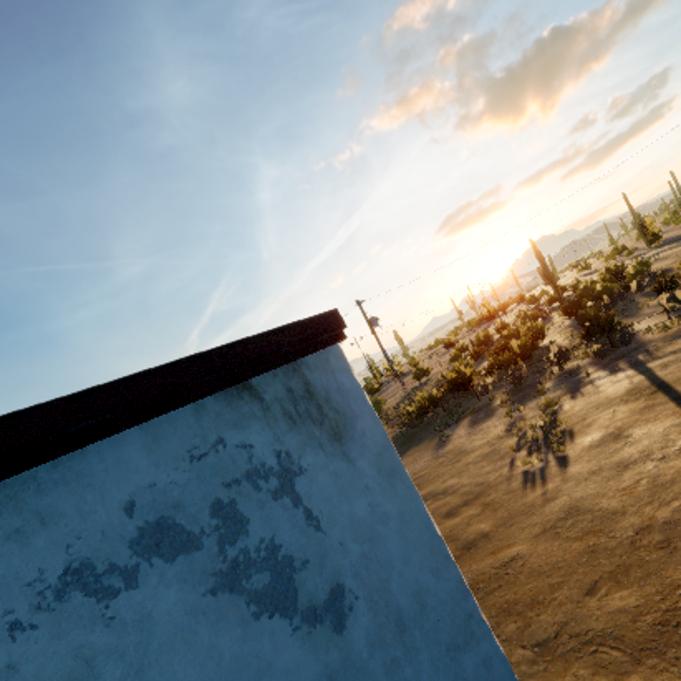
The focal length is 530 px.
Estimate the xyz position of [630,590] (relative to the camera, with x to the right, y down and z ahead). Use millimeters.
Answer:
(4105, 3562, 6762)

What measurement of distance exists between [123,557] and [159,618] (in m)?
0.36

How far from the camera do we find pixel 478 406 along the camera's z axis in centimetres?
2680

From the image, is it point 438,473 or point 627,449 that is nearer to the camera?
point 627,449

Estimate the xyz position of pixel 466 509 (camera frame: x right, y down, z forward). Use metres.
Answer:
(3.41, 4.60, 13.64)

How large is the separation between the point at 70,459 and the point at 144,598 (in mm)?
785

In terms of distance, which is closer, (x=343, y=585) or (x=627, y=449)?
(x=343, y=585)

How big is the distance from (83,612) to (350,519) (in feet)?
5.66

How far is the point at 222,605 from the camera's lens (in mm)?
2935

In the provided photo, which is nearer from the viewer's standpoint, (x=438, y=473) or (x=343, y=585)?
(x=343, y=585)

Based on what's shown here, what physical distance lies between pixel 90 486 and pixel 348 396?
77.3 inches

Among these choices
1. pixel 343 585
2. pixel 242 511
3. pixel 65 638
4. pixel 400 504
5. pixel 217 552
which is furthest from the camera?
pixel 400 504

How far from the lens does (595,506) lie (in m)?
9.70

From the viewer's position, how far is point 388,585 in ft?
12.1

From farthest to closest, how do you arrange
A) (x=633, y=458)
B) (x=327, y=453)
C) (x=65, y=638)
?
(x=633, y=458)
(x=327, y=453)
(x=65, y=638)

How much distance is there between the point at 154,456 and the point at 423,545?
2199 millimetres

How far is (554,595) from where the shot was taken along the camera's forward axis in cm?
768

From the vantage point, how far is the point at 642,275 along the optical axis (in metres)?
41.3

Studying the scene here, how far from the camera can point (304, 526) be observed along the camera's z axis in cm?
347

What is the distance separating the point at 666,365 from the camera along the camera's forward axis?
1641cm

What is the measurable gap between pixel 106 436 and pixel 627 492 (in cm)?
985

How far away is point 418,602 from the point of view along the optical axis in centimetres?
381

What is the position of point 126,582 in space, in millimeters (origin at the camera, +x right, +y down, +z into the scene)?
(-1036, 1207, 2707)
